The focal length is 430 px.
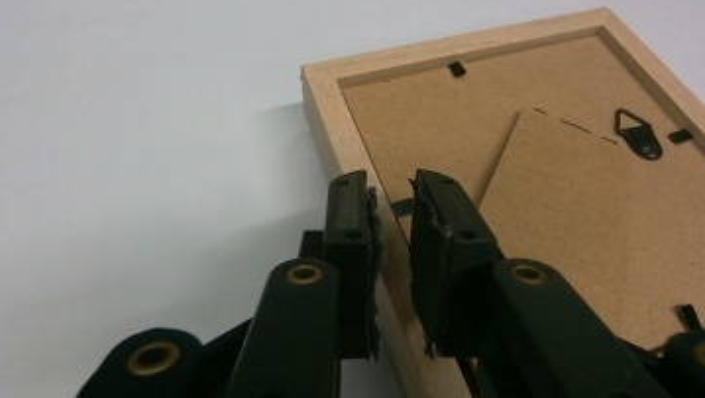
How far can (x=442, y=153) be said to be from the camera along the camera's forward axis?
0.115m

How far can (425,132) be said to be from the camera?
5.15 inches

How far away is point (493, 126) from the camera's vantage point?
0.133 metres

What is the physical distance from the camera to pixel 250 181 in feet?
0.497

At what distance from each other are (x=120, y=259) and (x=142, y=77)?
0.080 metres

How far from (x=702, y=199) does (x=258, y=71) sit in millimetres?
160

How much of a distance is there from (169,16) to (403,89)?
12.3 cm

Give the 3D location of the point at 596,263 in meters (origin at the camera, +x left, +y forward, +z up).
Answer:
(-0.061, 0.106, -0.016)

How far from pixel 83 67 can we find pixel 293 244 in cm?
12.0

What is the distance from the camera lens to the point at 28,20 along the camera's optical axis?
187 millimetres

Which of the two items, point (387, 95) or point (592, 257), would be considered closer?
point (592, 257)

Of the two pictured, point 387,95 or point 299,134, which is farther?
point 299,134

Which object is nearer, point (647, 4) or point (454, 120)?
point (454, 120)

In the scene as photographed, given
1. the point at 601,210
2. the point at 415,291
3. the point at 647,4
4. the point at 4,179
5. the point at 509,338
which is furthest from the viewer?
the point at 647,4

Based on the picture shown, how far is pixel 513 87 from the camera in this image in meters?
0.142

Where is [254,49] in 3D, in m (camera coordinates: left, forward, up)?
(0.043, 0.184, 0.065)

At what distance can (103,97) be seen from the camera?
0.168m

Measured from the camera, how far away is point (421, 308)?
0.281 feet

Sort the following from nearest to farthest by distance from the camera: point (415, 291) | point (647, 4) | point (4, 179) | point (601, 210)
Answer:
point (415, 291) → point (601, 210) → point (4, 179) → point (647, 4)

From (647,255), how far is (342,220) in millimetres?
88

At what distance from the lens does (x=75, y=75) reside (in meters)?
0.173

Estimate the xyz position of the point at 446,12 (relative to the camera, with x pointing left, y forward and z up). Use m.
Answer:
(-0.045, 0.201, 0.089)

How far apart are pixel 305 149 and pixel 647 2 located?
0.191 meters
